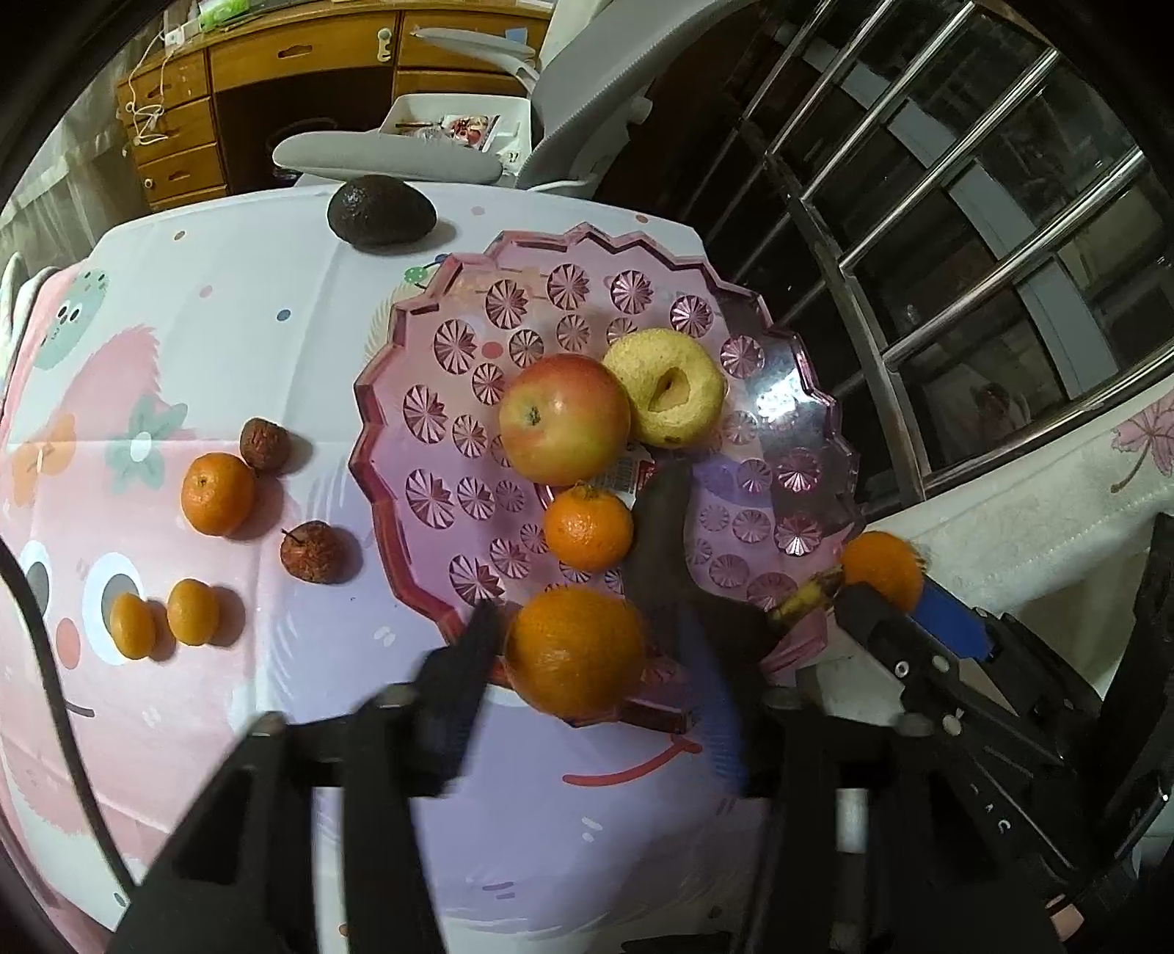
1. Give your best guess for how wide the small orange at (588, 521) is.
4.4 cm
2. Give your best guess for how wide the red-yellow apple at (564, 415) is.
6.5 cm
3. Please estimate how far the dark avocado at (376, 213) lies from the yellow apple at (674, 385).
23.6 cm
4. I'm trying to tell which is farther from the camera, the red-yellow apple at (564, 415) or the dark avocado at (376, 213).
the dark avocado
